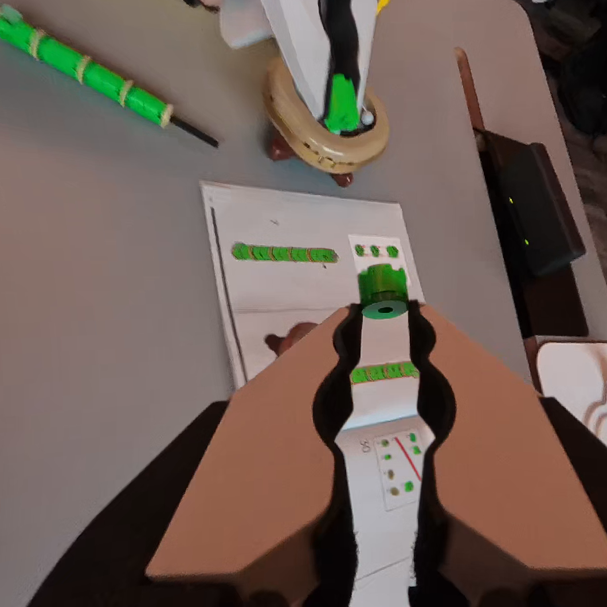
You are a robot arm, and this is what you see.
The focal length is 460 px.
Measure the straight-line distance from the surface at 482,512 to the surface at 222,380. around 25.9 centimetres
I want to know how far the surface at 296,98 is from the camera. around 35.8 centimetres
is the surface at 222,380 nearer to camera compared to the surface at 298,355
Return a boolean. false
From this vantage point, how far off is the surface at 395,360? around 35.4 centimetres
